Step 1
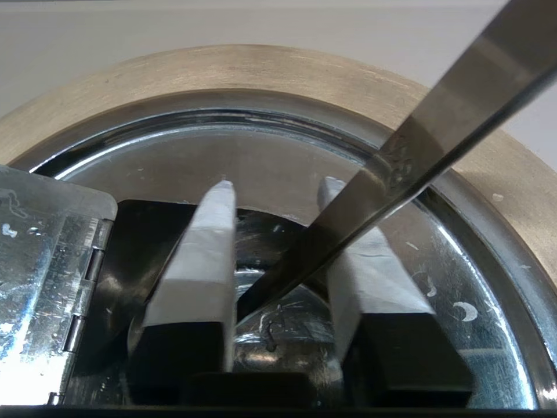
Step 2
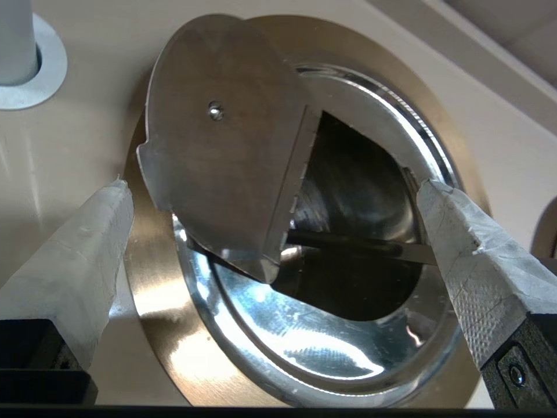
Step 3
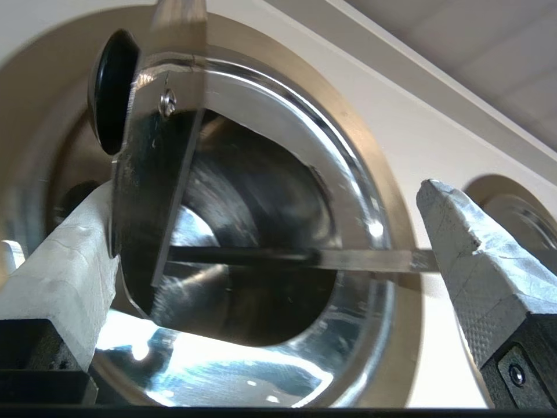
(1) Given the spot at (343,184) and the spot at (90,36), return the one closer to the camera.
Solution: spot at (90,36)
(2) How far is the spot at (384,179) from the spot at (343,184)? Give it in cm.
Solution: 3.9
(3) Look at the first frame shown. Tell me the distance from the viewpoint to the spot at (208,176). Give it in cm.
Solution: 16.5
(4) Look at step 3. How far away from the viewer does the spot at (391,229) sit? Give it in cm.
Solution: 30.0
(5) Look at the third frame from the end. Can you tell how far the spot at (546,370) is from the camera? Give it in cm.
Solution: 13.2
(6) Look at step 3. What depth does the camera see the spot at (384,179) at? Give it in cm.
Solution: 30.9
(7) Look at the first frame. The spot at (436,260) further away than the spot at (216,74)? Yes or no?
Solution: no
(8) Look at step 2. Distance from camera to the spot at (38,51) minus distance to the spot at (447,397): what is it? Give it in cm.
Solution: -6.7
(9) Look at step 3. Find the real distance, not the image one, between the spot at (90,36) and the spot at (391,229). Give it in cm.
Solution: 24.6
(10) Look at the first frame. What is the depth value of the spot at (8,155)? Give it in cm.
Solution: 16.0
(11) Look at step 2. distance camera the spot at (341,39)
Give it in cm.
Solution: 30.2
